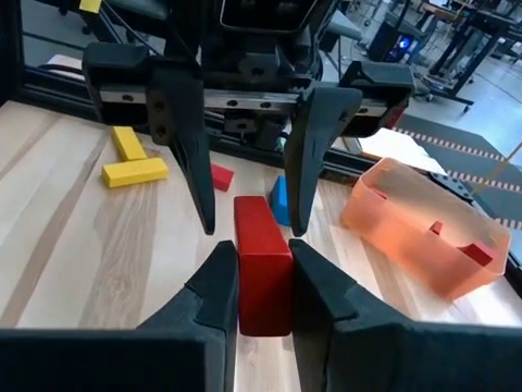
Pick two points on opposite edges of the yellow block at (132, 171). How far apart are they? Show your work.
Real span ≈ 7.9 cm
Edges: (102, 177), (167, 166)
Apparent span = sqrt((167 - 102)^2 + (177 - 166)^2) = 66 px
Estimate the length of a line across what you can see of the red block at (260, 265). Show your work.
Real span ≈ 1.3 cm
Edges: (239, 267), (292, 264)
Apparent span = sqrt((292 - 239)^2 + (267 - 264)^2) = 53 px
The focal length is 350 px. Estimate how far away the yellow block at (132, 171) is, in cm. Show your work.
Distance = focal length * real span / apparent span = 350 * 7.9 / 66 = 41.9 cm
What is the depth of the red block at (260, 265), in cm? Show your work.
Distance = focal length * real span / apparent span = 350 * 1.3 / 53 = 8.6 cm
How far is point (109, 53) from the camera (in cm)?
18.0
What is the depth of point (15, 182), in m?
0.373
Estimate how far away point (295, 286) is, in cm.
8.6
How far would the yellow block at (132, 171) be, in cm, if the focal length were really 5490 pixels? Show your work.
Distance = focal length * real span / apparent span = 5490 * 7.9 / 66 = 657.1 cm
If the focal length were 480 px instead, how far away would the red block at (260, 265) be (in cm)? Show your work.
Distance = focal length * real span / apparent span = 480 * 1.3 / 53 = 11.8 cm
